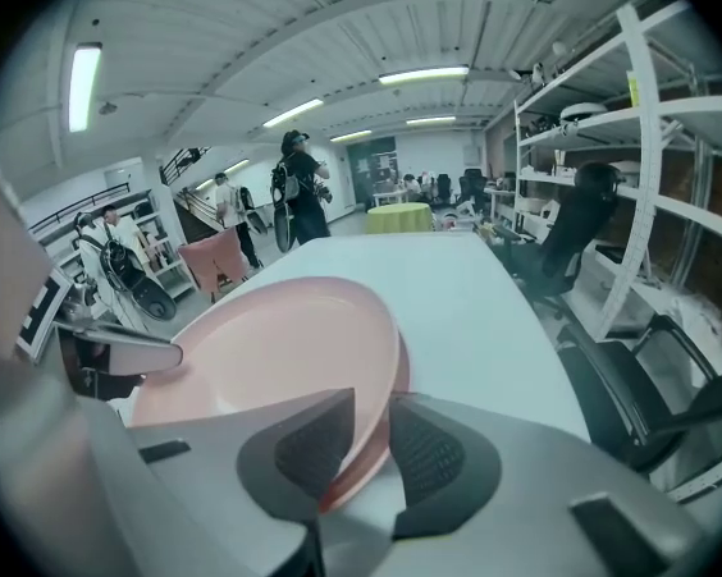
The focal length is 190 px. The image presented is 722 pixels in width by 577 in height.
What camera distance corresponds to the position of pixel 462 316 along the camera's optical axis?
0.804ft

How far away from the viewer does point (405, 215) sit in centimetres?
159.1

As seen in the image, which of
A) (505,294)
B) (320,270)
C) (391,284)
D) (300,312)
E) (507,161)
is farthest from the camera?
(507,161)

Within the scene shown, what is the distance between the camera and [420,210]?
5.286ft

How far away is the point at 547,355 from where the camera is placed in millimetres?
159

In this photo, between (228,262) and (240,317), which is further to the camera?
(228,262)

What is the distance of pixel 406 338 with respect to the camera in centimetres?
23.2

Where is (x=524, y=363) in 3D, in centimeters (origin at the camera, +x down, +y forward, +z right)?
(8.1, 16.1, 17.6)

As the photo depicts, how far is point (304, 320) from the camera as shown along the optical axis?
7.47 inches

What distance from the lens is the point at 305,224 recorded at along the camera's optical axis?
68.39 inches

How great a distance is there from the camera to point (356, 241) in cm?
65.1

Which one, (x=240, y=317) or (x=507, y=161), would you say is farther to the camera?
(x=507, y=161)

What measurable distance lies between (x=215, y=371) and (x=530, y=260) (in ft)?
4.950

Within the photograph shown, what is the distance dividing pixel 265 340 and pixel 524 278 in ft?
4.666

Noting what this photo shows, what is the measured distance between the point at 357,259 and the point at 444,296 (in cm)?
26.3

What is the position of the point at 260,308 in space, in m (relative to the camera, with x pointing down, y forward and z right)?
(0.023, 0.208, -0.115)

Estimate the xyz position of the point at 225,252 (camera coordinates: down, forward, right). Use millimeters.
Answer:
(-396, 1867, -1470)

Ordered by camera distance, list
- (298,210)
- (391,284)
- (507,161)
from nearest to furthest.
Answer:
1. (391,284)
2. (298,210)
3. (507,161)

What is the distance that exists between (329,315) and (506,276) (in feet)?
1.097

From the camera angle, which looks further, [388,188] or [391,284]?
[388,188]

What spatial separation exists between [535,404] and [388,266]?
13.98 inches

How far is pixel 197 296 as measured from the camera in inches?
105.56

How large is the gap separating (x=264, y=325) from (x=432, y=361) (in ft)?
0.610
